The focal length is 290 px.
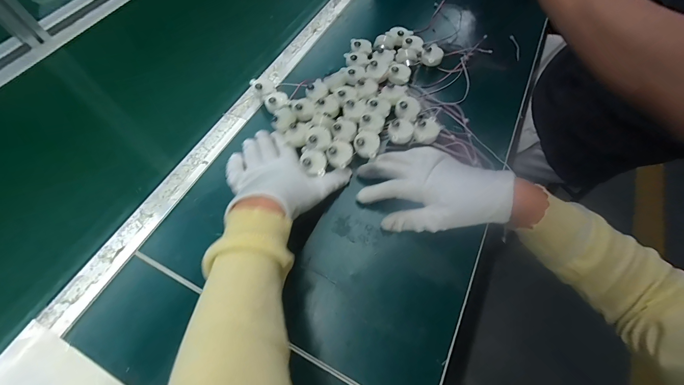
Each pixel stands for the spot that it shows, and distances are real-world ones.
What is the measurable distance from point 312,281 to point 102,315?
21.9cm

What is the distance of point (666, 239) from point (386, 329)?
4.188ft

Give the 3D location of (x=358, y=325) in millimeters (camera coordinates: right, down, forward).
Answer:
(17, 134, 293)

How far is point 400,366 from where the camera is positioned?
27.3 cm

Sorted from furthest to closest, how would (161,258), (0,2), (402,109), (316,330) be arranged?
(0,2) > (402,109) > (161,258) > (316,330)

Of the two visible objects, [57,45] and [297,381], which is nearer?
[297,381]

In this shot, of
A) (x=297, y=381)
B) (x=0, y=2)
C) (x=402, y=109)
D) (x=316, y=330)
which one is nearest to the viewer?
(x=297, y=381)

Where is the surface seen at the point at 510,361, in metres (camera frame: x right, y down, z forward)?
(0.425, 0.424, 0.728)

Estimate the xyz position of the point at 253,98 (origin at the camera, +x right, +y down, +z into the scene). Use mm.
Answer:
(-135, -143, 443)

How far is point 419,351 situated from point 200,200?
1.008 feet

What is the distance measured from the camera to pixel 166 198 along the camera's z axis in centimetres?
36.7

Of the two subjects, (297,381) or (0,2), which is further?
(0,2)

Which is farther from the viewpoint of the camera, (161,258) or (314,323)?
(161,258)

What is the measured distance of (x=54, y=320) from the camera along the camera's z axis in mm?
299

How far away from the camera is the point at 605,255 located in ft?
0.94

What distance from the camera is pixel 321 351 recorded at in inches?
11.00

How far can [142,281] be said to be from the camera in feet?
1.04

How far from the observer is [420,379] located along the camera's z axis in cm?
26.5

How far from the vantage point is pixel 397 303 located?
299mm

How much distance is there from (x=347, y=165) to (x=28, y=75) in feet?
2.17

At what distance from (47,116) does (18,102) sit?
54 millimetres

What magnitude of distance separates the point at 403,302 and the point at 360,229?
89 millimetres

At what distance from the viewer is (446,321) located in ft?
0.93
